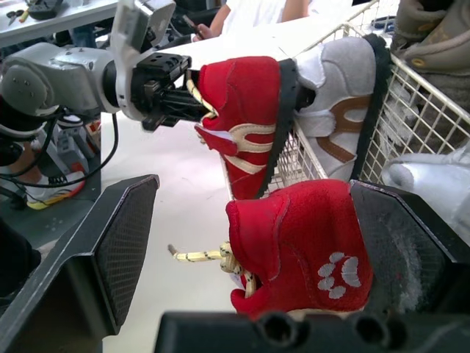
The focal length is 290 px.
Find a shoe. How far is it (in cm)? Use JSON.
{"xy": [248, 92], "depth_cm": 20.6}
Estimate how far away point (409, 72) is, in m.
0.19
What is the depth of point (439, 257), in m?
0.06
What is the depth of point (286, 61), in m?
0.21
